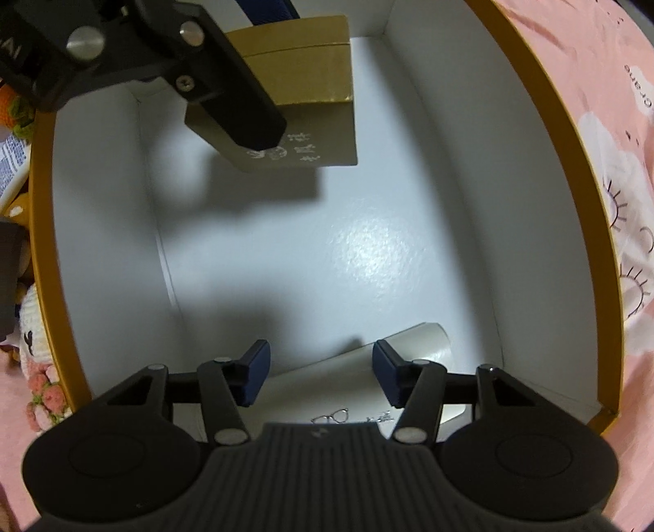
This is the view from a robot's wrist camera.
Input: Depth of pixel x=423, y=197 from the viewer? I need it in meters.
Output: It's 0.201 m away.
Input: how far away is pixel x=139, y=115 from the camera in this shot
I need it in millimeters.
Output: That's 195 mm.
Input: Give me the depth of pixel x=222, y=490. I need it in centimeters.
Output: Roughly 3.9 cm from the viewpoint.
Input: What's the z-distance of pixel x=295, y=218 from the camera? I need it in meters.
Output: The depth is 0.197 m.
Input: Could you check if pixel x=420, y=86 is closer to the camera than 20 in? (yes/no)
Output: yes
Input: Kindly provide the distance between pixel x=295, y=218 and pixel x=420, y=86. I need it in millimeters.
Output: Somewhere around 146 mm.
